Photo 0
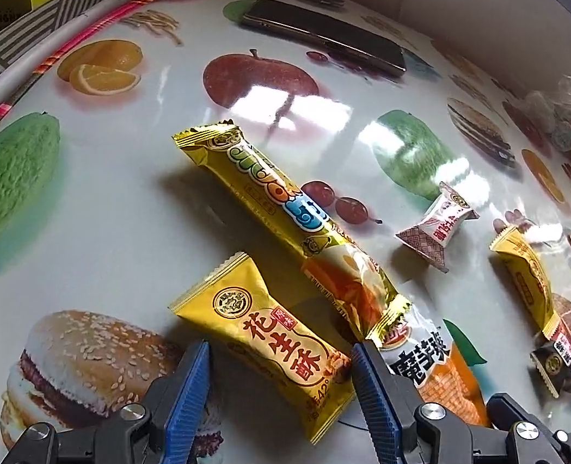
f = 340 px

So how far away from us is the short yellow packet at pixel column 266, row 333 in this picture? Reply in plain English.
The camera is 11.5 cm from the short yellow packet at pixel column 266, row 333.
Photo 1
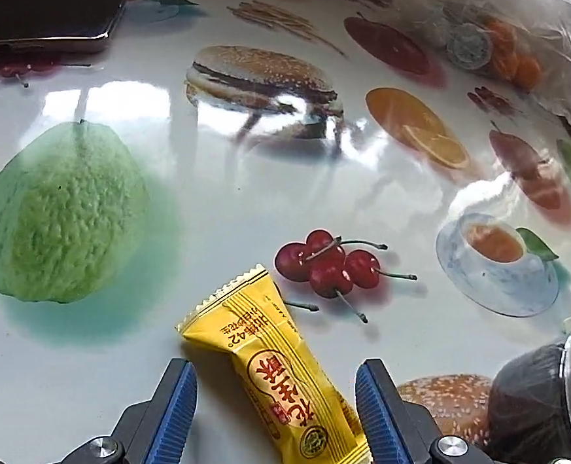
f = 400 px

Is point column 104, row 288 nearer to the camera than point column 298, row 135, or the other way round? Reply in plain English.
Point column 104, row 288 sits closer.
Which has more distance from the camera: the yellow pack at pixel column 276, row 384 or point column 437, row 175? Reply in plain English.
Point column 437, row 175 is further away.
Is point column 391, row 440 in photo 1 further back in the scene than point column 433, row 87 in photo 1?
No
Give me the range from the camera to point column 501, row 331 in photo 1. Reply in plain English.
Maybe 18.4 cm.
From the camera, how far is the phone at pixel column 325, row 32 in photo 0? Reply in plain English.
It's roughly 27.8 cm from the lens.
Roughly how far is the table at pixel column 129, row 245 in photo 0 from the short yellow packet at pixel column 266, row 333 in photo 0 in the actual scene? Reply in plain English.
roughly 7.2 cm
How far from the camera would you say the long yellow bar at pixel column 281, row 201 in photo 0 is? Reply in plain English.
I'd estimate 14.2 cm.
